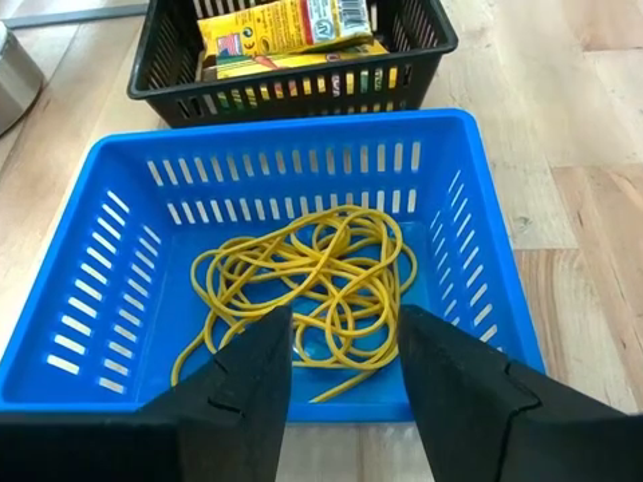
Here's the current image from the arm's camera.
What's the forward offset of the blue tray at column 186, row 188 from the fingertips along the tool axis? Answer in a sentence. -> The axial distance from the jaws to the blue tray at column 186, row 188 is 0.096 meters.
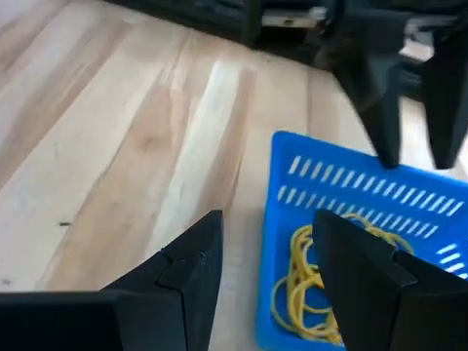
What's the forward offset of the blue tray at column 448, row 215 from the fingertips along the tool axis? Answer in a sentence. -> The axial distance from the jaws to the blue tray at column 448, row 215 is 0.093 meters.
